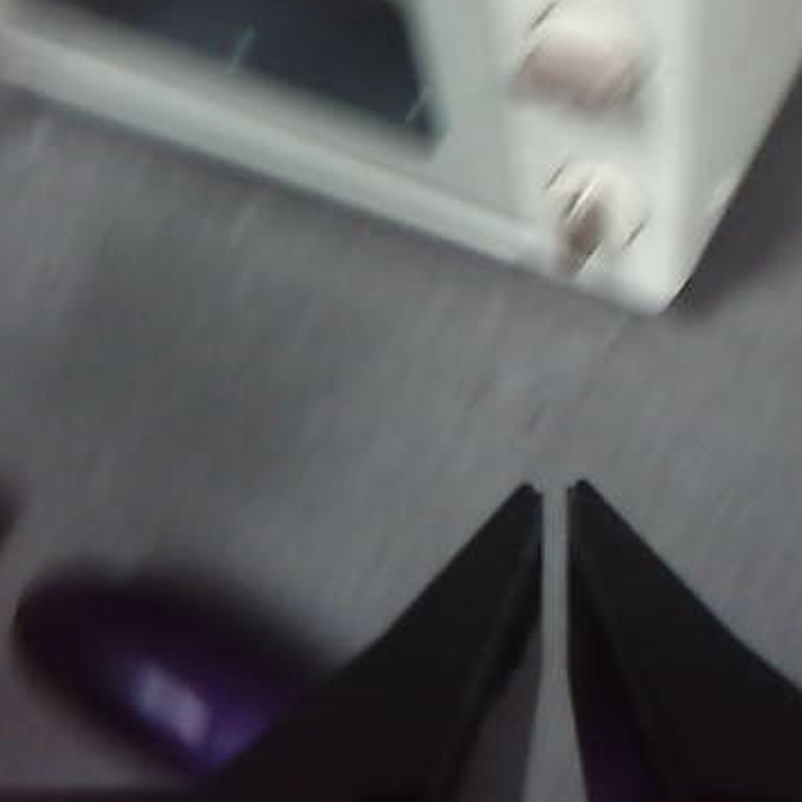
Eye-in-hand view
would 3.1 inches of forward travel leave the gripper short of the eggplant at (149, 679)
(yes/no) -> yes
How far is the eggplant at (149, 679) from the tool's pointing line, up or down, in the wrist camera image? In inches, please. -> 6.4 inches down
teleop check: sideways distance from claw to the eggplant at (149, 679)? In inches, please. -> 4.9 inches to the left
